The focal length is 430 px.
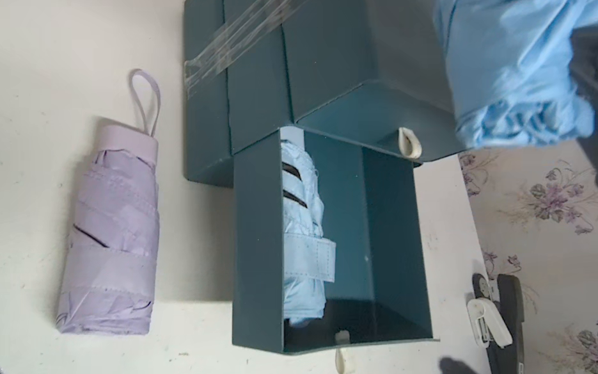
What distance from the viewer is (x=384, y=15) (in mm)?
309

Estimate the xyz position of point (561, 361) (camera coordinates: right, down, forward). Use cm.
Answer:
(43.0, 26.8, 84.6)

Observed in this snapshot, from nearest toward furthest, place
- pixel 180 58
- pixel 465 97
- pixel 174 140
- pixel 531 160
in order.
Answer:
pixel 465 97 → pixel 174 140 → pixel 180 58 → pixel 531 160

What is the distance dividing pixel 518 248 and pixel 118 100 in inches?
31.27

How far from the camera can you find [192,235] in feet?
1.364

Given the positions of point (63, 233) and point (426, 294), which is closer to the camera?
point (63, 233)

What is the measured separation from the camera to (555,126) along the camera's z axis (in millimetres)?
178

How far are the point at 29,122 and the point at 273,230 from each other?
0.218 metres

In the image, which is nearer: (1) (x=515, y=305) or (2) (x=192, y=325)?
(2) (x=192, y=325)

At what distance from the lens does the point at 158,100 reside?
0.410 m

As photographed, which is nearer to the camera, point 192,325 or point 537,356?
point 192,325

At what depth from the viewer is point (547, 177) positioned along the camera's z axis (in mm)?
889

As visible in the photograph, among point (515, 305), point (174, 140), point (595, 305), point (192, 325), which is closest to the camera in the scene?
point (192, 325)

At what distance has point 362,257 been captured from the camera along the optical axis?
47.2 centimetres

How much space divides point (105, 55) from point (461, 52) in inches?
13.20

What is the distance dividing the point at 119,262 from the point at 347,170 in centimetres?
25.6

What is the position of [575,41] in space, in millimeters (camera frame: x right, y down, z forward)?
(106, -54, 185)

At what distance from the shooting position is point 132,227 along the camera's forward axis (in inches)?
13.00

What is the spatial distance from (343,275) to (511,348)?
0.421m

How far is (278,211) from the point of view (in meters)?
0.321

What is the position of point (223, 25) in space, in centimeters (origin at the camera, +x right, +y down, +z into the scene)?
(-7.5, -14.8, 40.0)

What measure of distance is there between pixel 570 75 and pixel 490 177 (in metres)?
0.808

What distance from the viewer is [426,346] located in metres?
0.653
